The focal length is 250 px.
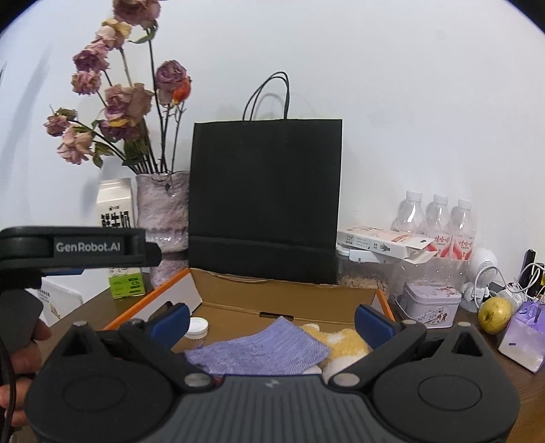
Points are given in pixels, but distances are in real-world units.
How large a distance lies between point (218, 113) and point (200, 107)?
0.048 metres

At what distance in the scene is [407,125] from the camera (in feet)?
1.325

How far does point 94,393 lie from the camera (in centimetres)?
4.1

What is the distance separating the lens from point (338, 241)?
0.410 m

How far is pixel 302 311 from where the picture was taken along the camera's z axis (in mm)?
401

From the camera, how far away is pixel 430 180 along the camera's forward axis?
42.3cm

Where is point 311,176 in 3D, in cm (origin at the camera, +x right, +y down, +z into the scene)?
(5.6, -10.2, 35.7)

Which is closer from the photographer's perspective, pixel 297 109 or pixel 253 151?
pixel 253 151

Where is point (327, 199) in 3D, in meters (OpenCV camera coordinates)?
(0.079, -0.067, 0.359)

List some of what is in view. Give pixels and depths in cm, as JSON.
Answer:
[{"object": "matte black paper bag", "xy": [266, 201], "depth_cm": 38.5}, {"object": "flat woven purple cloth", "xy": [259, 347], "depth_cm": 27.7}, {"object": "round ribbed white cap", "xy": [197, 326], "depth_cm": 34.7}]

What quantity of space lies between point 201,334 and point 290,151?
0.298 m

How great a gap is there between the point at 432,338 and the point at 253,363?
0.655ft

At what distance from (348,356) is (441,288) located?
264 mm

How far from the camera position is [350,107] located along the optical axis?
1.371ft

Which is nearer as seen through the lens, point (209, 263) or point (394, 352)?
point (394, 352)

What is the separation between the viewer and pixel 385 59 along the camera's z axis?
1.212 ft

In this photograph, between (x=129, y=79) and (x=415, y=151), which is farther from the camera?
(x=129, y=79)

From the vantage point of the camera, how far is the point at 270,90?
43.5cm
